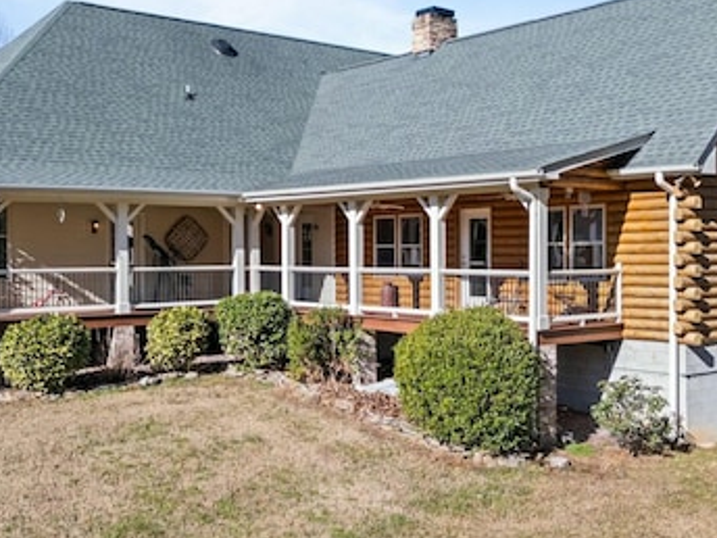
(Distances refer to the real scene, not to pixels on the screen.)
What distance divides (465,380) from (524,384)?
780 mm

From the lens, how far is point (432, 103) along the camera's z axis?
19.1 metres

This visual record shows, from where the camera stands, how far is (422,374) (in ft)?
41.2

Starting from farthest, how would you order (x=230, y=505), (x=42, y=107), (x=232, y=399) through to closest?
(x=42, y=107)
(x=232, y=399)
(x=230, y=505)

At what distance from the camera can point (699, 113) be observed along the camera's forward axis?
13.3 meters

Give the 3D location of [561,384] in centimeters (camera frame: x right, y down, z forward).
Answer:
(339, 193, 1492)

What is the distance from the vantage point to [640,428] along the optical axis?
1246cm

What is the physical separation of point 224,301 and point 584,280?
7.11 m

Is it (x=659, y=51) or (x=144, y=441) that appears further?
(x=659, y=51)

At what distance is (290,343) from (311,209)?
530cm

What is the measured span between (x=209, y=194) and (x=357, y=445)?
750 cm

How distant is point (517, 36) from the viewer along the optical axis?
63.5ft

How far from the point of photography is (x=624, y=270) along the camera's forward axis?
13.8 m

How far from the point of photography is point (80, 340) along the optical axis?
615 inches

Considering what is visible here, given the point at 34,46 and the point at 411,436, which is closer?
the point at 411,436

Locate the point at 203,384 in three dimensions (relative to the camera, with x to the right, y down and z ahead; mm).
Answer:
(-2671, 2010, 15938)

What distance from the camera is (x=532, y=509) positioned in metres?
10.2

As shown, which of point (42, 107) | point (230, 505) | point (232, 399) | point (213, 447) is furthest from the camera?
point (42, 107)

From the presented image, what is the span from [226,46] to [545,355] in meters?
14.0

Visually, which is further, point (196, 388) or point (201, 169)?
point (201, 169)

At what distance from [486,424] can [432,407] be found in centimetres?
84

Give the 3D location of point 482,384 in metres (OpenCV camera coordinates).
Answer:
(1.66, 1.54, 12.00)

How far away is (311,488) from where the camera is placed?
422 inches
